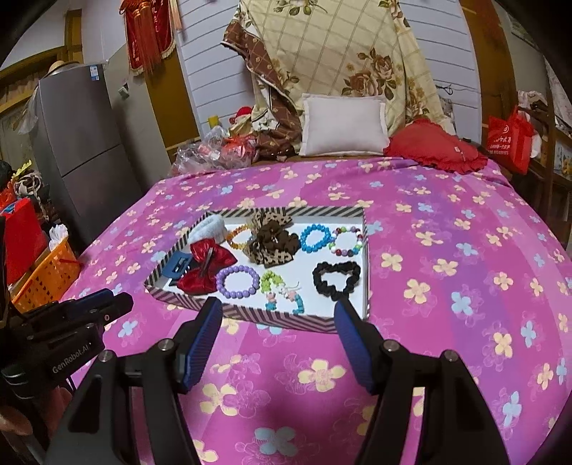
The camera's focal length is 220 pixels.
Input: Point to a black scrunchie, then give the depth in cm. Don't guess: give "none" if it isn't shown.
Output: (x=336, y=277), 29.2 cm
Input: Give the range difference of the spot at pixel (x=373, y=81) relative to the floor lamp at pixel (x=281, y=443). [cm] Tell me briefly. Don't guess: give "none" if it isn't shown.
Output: none
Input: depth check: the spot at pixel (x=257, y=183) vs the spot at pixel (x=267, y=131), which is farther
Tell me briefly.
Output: I think the spot at pixel (x=267, y=131).
